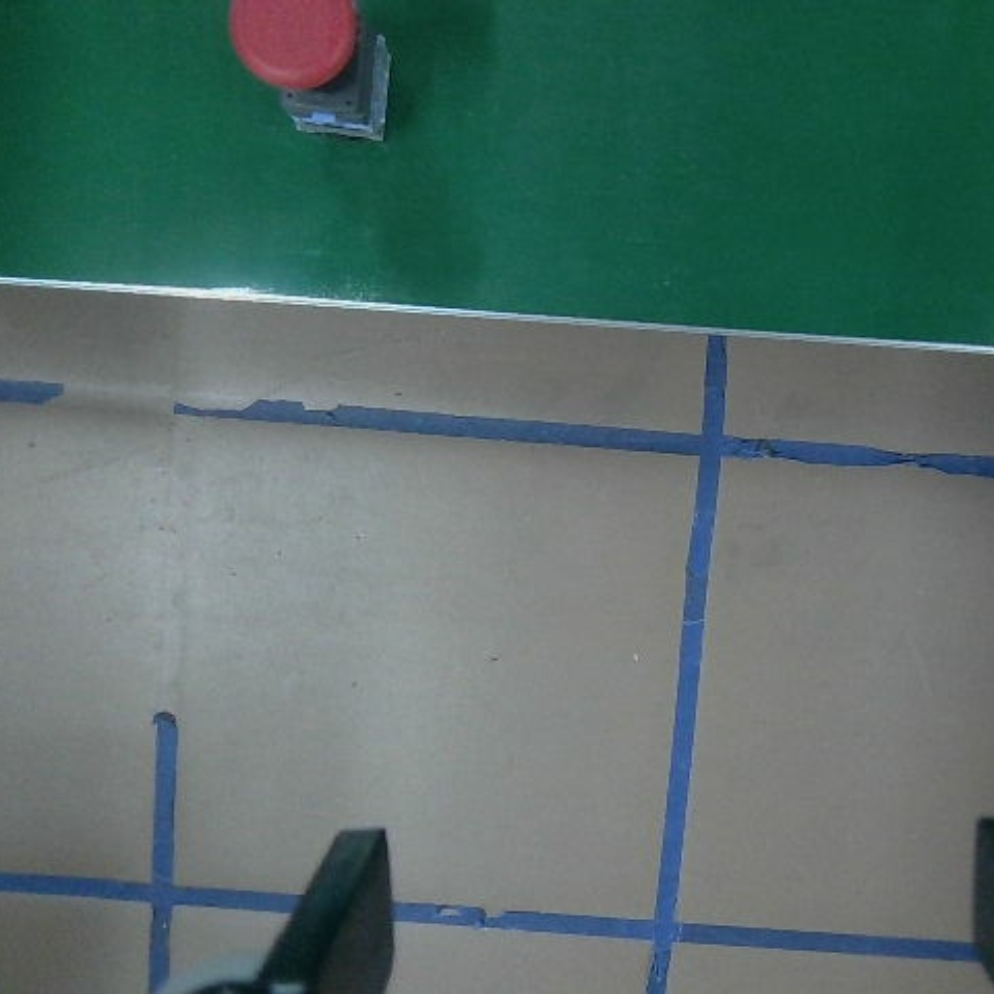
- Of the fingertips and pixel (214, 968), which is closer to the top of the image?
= the fingertips
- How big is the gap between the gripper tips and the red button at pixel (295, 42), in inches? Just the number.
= 10.5
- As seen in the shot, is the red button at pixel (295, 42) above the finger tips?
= yes
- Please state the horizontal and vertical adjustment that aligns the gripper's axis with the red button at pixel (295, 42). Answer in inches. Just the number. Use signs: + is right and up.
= -4.3, 7.2
